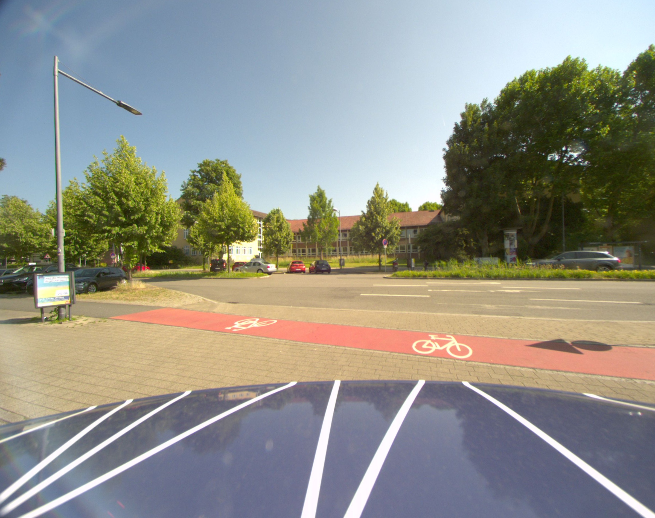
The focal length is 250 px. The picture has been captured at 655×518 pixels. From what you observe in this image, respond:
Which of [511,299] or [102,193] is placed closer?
[511,299]

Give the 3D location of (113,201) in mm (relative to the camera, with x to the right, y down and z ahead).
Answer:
(-10692, -2869, 12950)

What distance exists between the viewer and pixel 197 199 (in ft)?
157

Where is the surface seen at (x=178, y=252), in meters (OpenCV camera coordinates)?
(-27.87, -1.30, 48.15)

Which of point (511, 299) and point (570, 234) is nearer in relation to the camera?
point (511, 299)

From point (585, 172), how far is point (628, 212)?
7887mm

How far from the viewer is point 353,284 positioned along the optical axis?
48.9ft

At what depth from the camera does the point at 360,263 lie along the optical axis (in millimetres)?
37637

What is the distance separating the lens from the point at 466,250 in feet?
106

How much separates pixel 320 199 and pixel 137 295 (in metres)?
36.7

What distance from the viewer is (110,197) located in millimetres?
12847

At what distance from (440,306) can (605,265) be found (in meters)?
14.6

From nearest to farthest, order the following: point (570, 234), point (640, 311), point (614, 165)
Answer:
point (640, 311), point (614, 165), point (570, 234)

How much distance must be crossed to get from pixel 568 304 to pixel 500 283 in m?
5.02

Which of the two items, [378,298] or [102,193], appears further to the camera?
[102,193]

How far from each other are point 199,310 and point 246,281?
9.98 metres

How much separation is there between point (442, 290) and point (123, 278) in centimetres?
1947

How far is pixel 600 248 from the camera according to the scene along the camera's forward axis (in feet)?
67.4

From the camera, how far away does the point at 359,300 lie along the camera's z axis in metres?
10.1

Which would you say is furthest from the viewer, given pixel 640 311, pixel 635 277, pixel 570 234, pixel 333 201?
pixel 333 201

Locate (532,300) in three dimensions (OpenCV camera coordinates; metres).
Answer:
(7.57, 1.53, 8.85)

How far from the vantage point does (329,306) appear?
9539 mm

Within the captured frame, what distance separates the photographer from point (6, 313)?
31.4 feet
